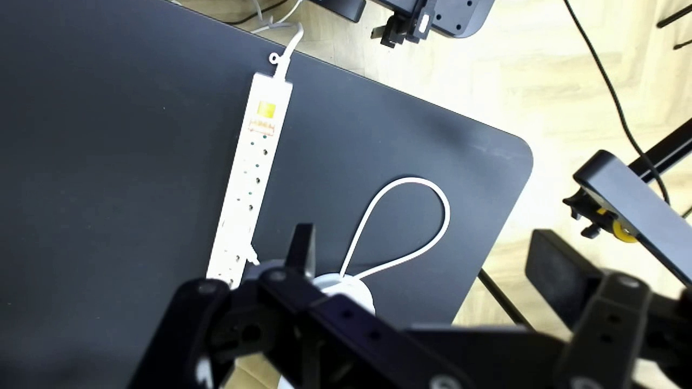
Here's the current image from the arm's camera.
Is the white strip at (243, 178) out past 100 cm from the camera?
No
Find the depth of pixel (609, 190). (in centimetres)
35.0
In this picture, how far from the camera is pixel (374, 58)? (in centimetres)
130.2
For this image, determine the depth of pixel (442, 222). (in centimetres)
64.9
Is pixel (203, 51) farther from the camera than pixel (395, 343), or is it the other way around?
pixel (203, 51)
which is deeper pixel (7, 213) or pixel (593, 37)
pixel (593, 37)
